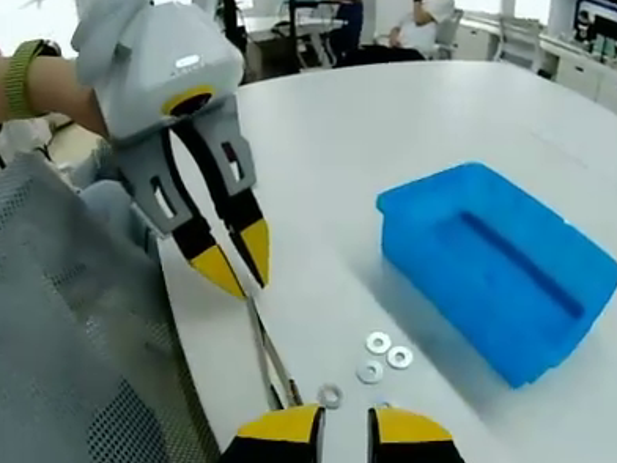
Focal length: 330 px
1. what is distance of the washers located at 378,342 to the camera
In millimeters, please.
around 204 mm
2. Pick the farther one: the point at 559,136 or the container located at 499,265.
the point at 559,136
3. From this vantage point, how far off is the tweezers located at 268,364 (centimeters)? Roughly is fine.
around 20 cm
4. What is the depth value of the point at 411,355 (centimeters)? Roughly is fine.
around 19 cm
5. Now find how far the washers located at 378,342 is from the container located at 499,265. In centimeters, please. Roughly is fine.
around 12 cm
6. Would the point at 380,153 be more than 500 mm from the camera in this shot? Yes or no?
no
